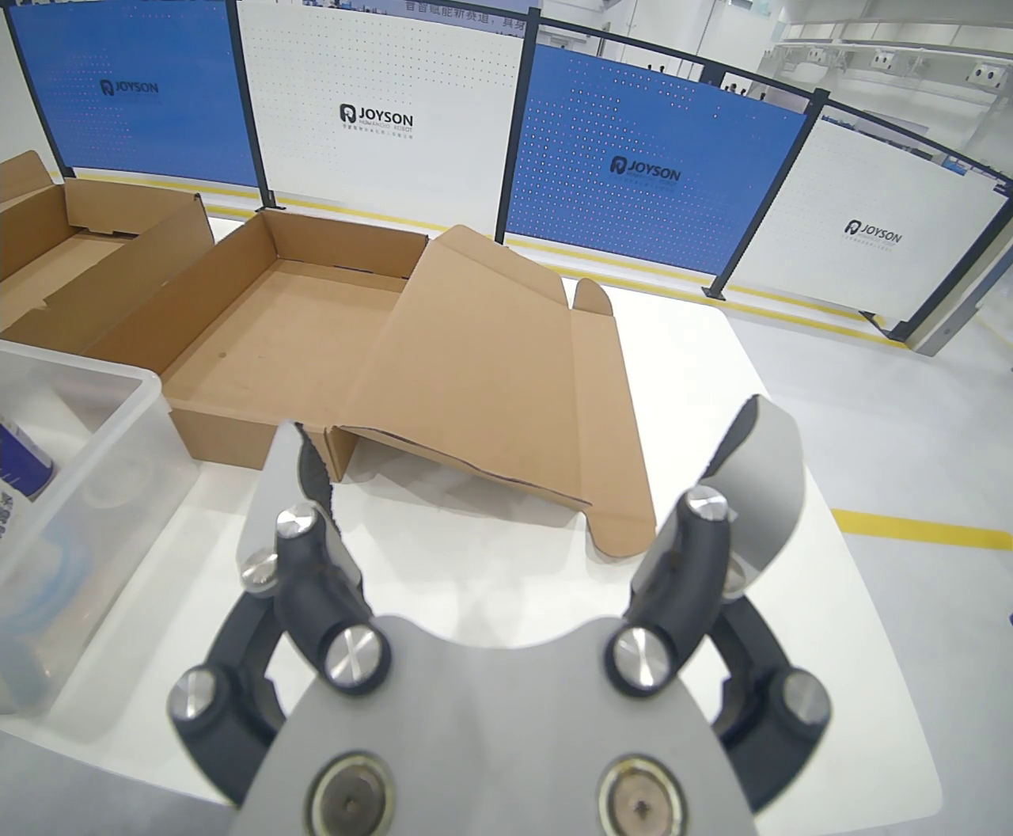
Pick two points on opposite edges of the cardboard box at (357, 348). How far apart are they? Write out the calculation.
Physical size ≈ 48.1 cm
Opposite edges: (148, 299), (633, 413)
Size in pixels = √((633 − 148)² + (413 − 299)²) = 498 px
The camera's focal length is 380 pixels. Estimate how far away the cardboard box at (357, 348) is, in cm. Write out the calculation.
Distance = focal length × physical size ÷ size in pixels = 380 × 48.1 ÷ 498 = 36.7 cm
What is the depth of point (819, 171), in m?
1.924
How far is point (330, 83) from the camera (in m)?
1.865
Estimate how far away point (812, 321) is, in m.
2.394
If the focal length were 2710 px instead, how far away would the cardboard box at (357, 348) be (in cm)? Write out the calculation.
Distance = focal length × physical size ÷ size in pixels = 2710 × 48.1 ÷ 498 = 261.7 cm
